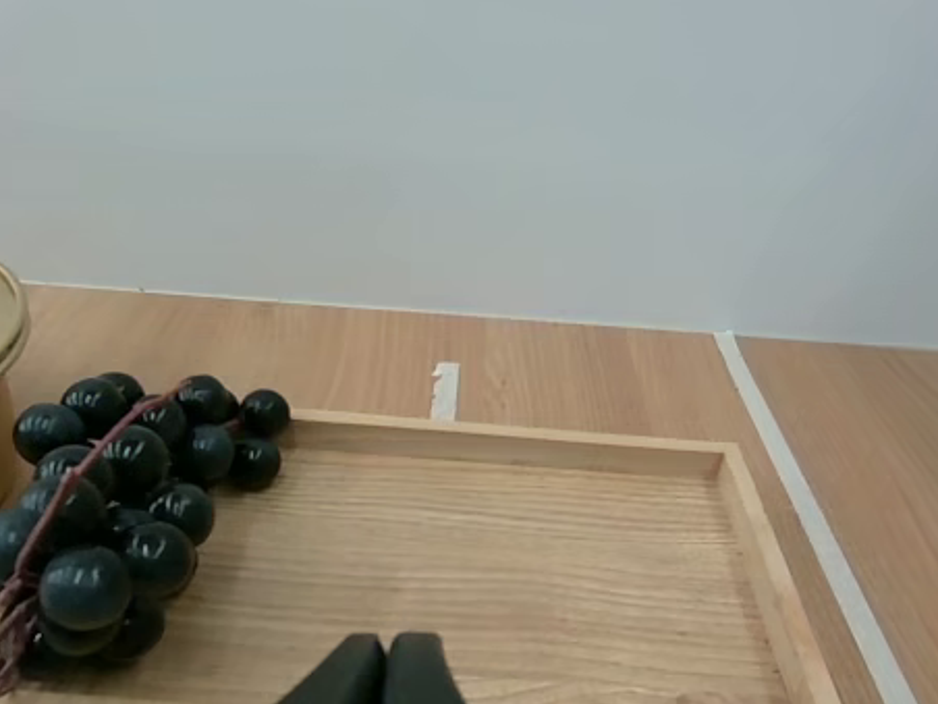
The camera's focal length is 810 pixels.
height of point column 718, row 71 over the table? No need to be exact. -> Its height is 6 in.
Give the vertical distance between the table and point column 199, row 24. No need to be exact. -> Its height is 6 in.
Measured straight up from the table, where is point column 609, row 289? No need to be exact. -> Its height is 1 in.
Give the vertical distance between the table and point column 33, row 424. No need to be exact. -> Its height is 3 in.
